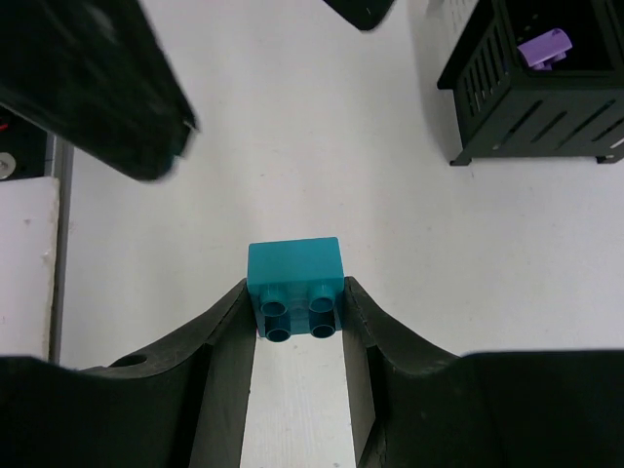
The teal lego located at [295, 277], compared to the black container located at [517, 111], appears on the left side in the image.
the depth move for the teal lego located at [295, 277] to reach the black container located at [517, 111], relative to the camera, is farther
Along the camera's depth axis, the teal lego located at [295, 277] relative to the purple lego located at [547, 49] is closer.
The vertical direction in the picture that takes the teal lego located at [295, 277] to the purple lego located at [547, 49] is up.
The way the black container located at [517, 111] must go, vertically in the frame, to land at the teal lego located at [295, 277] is down.
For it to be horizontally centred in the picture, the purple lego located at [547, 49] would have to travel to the left.
